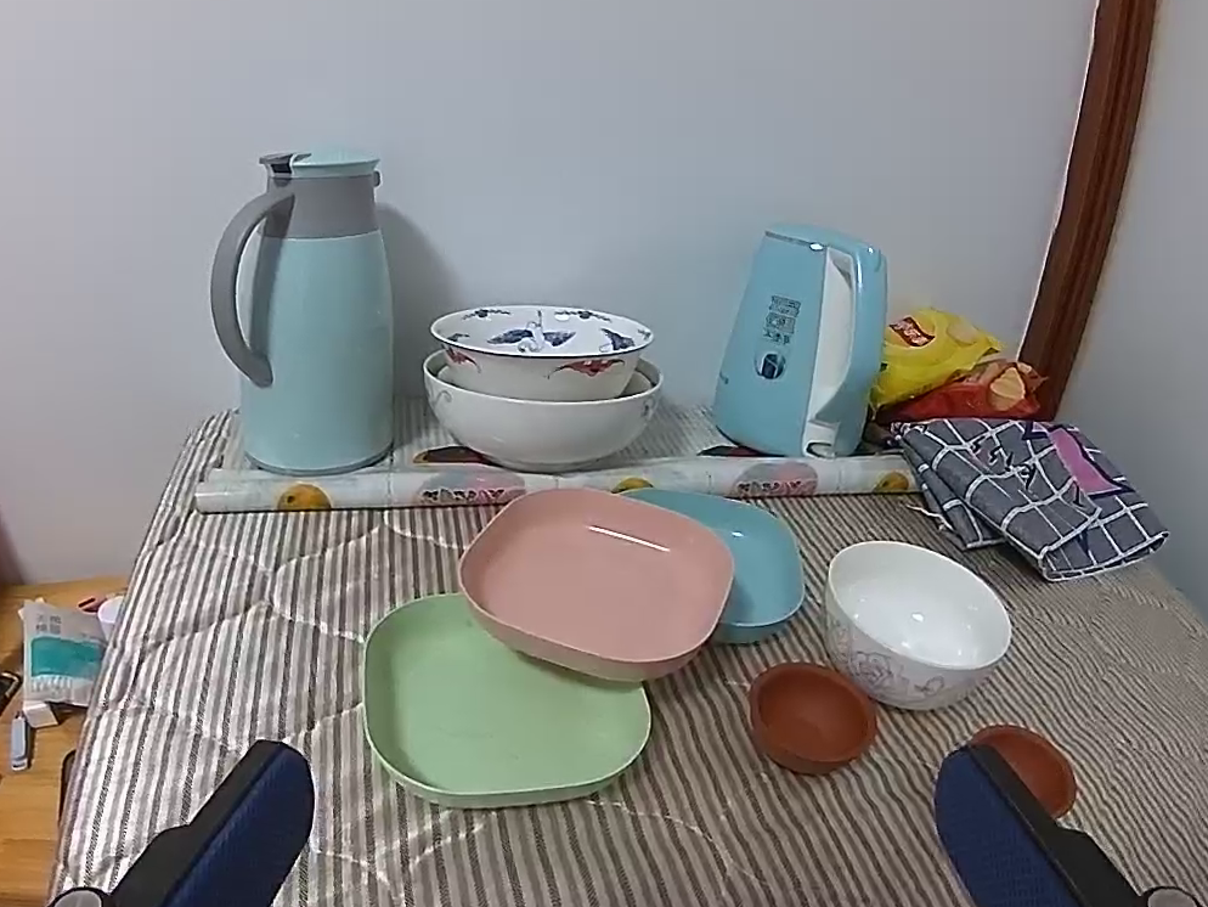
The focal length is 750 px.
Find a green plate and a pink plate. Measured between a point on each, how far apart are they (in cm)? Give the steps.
Green plate: at (472, 724), depth ≈ 37.5 cm
Pink plate: at (587, 581), depth ≈ 43.7 cm
Gap across the image ≈ 9.1 cm
Depth gap = 43.7 - 37.5 = 6.2 cm
Distance = √(gap across the image² + depth gap²) = √(9.1² + 6.2²) = 11.0 cm
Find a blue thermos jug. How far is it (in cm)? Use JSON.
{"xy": [310, 350], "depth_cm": 49.6}
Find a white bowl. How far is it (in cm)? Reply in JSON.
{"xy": [918, 603], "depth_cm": 47.0}
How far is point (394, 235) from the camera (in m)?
0.593
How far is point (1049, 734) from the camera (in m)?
0.424
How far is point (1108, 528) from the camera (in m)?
0.627
